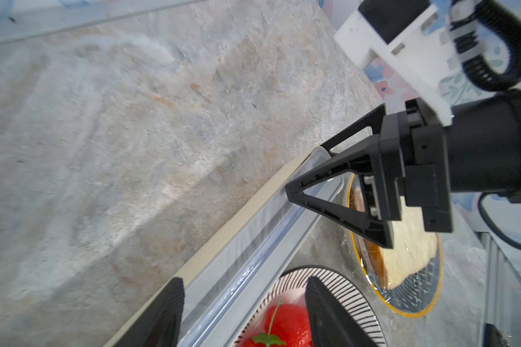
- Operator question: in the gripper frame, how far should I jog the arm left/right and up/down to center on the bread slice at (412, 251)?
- Move 22.5cm right and 12.8cm down.
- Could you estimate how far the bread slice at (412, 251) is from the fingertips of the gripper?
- Estimated at 29.1cm.
